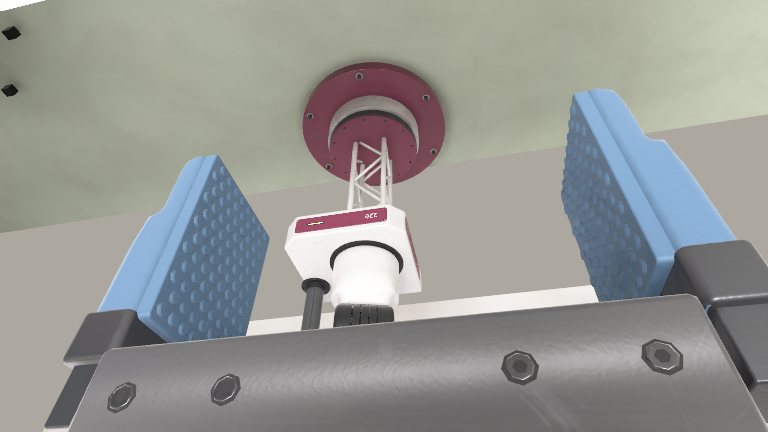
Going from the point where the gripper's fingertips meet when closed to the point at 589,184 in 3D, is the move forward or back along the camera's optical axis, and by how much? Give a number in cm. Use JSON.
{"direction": "back", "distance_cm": 2.7}

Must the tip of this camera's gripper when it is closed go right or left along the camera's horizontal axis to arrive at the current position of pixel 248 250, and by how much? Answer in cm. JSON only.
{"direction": "left", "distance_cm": 4.5}

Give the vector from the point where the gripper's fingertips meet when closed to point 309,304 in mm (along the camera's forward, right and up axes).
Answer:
(1171, -222, -271)

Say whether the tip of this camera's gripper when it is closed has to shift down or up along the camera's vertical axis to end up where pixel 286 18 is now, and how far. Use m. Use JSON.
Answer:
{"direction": "up", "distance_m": 0.641}

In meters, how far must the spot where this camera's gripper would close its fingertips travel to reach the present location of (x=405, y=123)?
1.506

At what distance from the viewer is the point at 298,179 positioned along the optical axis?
1.989 meters

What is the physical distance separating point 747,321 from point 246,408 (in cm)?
7.4

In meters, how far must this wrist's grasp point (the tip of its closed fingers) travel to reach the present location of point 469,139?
1.749

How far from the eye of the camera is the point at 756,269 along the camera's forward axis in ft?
0.221

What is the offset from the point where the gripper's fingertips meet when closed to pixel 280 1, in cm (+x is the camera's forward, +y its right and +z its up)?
(129.5, -33.6, 67.8)

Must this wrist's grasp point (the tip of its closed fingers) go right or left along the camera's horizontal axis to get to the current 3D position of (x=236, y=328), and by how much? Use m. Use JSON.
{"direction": "left", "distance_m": 0.044}

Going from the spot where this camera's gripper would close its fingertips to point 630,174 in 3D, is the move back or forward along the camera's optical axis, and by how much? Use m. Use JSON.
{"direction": "back", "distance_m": 0.043}

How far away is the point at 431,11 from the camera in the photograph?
1.444 meters

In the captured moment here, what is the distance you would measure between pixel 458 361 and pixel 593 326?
19mm

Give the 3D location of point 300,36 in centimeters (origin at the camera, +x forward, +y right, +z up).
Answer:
(150.9, -28.4, 61.1)

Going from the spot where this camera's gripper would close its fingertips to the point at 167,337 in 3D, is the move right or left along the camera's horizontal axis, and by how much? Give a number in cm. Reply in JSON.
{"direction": "left", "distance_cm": 5.1}

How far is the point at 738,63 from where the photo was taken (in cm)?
156.4

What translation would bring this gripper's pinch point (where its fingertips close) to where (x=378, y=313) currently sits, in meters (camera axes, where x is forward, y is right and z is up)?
(0.968, -0.017, -0.253)

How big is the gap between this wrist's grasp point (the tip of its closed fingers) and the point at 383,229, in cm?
104.8

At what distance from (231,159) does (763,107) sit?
6.963 feet
